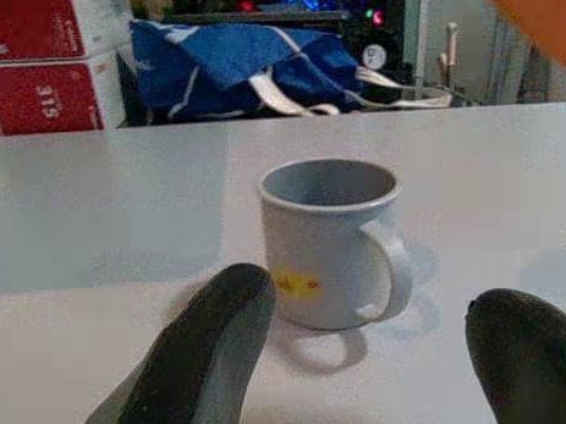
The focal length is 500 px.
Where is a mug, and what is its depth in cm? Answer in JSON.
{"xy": [331, 238], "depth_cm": 25.4}
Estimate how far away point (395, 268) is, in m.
0.24
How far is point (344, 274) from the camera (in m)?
0.27
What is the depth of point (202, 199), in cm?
47.2
